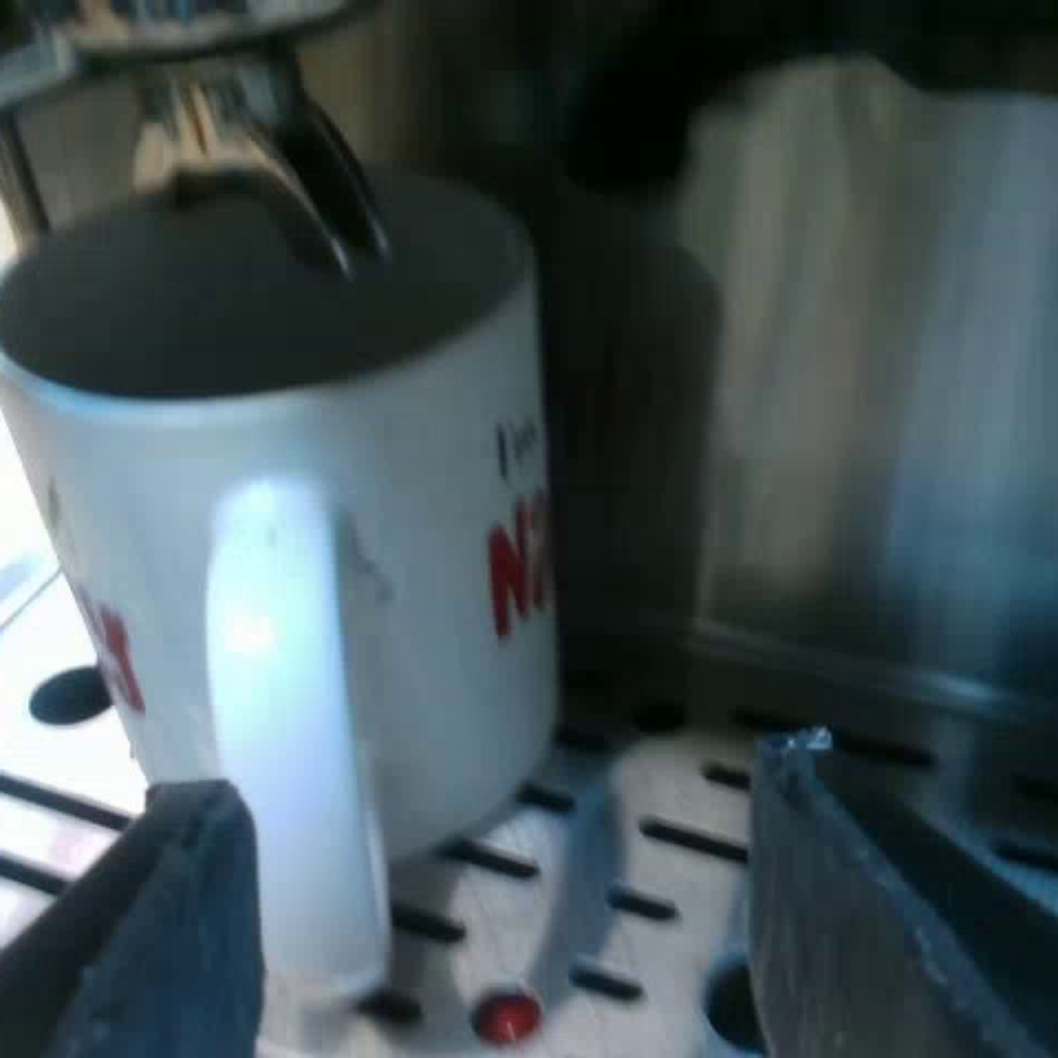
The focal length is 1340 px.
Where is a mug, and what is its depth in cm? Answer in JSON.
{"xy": [283, 461], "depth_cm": 17.6}
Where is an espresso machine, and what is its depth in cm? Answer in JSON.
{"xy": [851, 241], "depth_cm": 20.2}
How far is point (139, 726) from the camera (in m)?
0.219
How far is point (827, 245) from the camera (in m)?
0.204
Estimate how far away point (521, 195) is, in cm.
22.2
